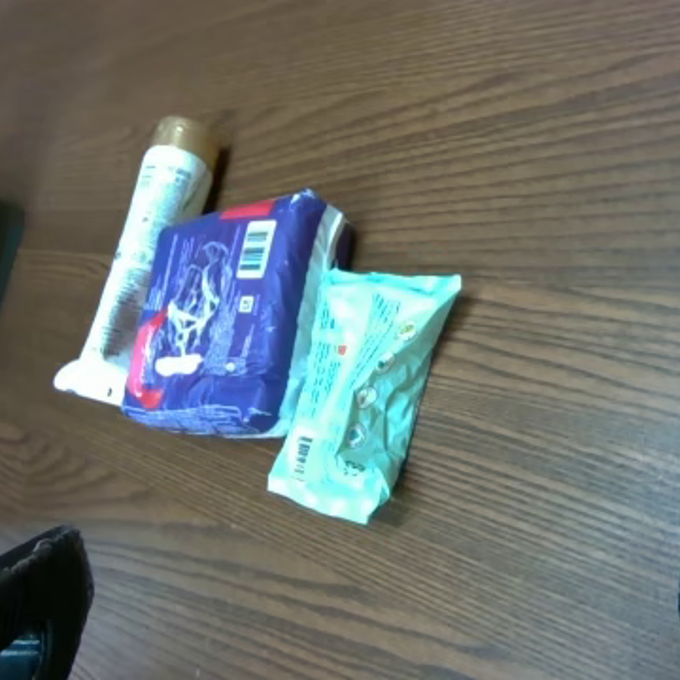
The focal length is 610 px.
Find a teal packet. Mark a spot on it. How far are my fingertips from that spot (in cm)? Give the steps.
Where the fingertips would meet: pixel (380, 562), depth ≈ 9.5 cm
Teal packet: pixel (380, 314), depth ≈ 30.5 cm
Ahead = object depth - fingertip depth = 30.5 - 9.5 = 21.0 cm
Right of the fingertips ≈ 0.0 cm
Down from the fingertips ≈ -4.6 cm
Straight-line distance = sqrt(ahead^2 + right^2 + down^2) = sqrt(21.0^2 + 0.0^2 + (-4.6)^2) = 21.5 cm
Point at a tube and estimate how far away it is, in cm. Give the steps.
Position in the image: (180, 159)
Edge pixels: (86, 397), (197, 123)
Size in pixels = sqrt((197 - 86)^2 + (397 - 123)^2) = 296 px
Real size ≈ 19.9 cm
Depth = focal length * real size / size in pixels = 610 * 19.9 / 296 = 41.0 cm
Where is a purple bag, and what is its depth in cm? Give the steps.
Position in the image: (242, 261)
Edge pixels: (210, 434), (263, 202)
Size in pixels = sqrt((263 - 210)^2 + (434 - 202)^2) = 238 px
Real size ≈ 12.8 cm
Depth = focal length * real size / size in pixels = 610 * 12.8 / 238 = 32.8 cm
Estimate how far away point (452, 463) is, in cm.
29.4
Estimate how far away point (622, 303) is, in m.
0.268
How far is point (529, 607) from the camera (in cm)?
25.8
